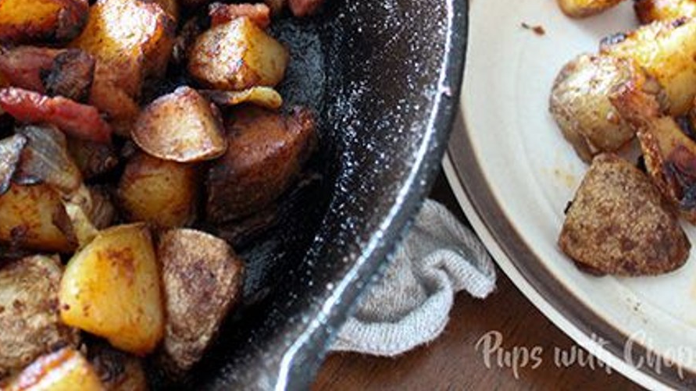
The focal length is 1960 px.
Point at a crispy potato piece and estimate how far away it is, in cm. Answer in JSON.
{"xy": [196, 291], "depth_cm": 51.3}
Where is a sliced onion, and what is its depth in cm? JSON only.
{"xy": [47, 160], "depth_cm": 51.8}
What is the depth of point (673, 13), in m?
0.616
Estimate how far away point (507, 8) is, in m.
0.629
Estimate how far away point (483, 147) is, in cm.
58.5
